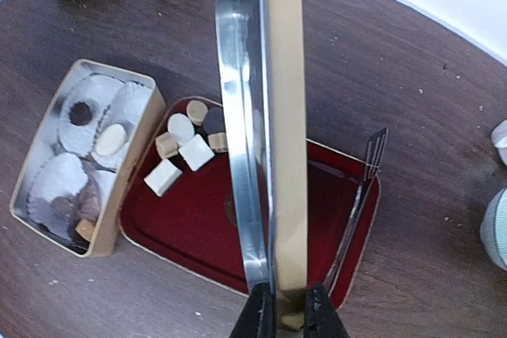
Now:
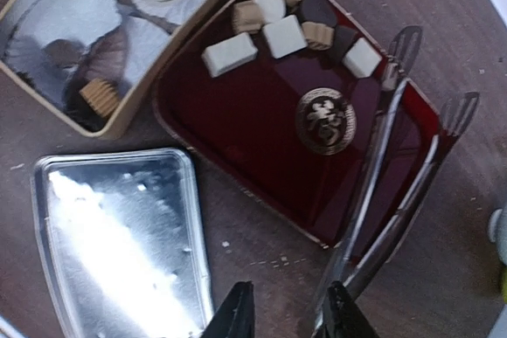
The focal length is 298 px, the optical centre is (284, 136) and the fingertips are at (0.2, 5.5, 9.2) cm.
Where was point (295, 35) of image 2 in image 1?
[204, 149]
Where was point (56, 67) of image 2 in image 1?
[61, 215]
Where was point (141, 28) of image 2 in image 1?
[104, 176]
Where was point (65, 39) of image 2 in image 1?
[61, 196]
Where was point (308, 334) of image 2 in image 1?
out of view
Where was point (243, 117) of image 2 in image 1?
[186, 221]
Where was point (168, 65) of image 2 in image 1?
[124, 198]
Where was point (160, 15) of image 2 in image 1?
[112, 165]
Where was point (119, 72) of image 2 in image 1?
[98, 210]
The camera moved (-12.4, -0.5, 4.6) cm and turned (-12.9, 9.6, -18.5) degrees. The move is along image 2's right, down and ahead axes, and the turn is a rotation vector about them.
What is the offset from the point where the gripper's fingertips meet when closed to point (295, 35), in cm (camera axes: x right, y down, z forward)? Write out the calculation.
Same point in image 1: (204, 149)
Lens distortion: small
Corrected for the turn = (204, 149) rotated by (12.9, -9.6, 18.5) degrees = (156, 44)
Parallax in x = 156 - 295 = -139 px
Pixels from centre = 156 - 284 = -128 px
Depth = (focal length · move right - pixels from centre · move ahead) / parallax = (298 · (-12.4) - (-128) · 4.6) / (-139) = (-3695.2 - (-588.8)) / (-139) = -3106.4 / (-139) = 22.3 cm
Right of the camera ≈ 0.9 cm
Down from the camera ≈ -7.9 cm
Offset = (right, down, depth) - fingertips = (0.9, -7.9, 22.3) - (0.2, 5.5, 9.2) = (0.7, -13.4, 13.1) cm
Is that point where the fingertips would close? no
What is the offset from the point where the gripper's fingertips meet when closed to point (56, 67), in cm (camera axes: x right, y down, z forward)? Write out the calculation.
Same point in image 1: (61, 215)
Lens distortion: too large to triangulate
Depth by eye ≈ 16.1 cm
Right of the camera ≈ -15.9 cm
Down from the camera ≈ -4.8 cm
Offset = (right, down, depth) - fingertips = (-15.9, -4.8, 16.1) - (0.2, 5.5, 9.2) = (-16.1, -10.3, 6.9) cm
Is that point where the fingertips would close? no
